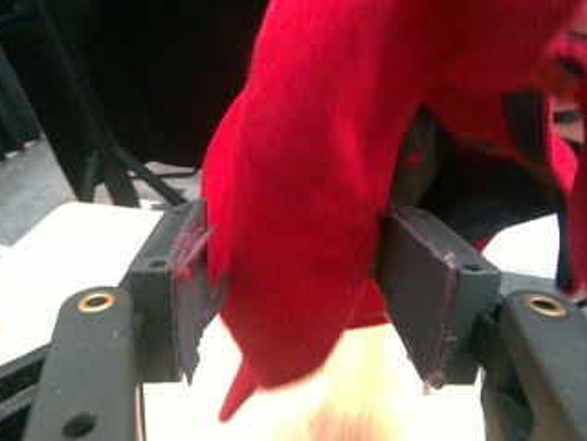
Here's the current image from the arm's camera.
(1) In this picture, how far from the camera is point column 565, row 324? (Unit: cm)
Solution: 6.7 cm
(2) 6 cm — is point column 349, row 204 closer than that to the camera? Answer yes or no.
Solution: no
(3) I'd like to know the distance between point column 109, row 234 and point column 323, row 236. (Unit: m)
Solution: 0.506 m
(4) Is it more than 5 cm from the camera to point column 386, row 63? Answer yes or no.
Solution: yes
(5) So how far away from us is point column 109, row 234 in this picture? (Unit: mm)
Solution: 545 mm
